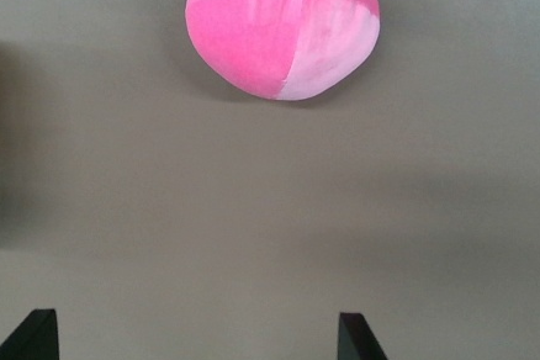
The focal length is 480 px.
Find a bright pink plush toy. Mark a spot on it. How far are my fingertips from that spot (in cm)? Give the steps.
Where the fingertips would meet: pixel (203, 324), depth ≈ 16.4 cm
Bright pink plush toy: pixel (282, 12), depth ≈ 39.5 cm
Ahead = object depth - fingertip depth = 39.5 - 16.4 = 23.1 cm
Right of the fingertips ≈ 5.1 cm
Down from the fingertips ≈ -17.4 cm
Total distance = √(ahead² + right² + down²) = √(23.1² + 5.1² + (-17.4)²) = 29.4 cm
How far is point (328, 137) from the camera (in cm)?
55.7
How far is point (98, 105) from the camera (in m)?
0.563
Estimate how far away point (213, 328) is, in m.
0.622
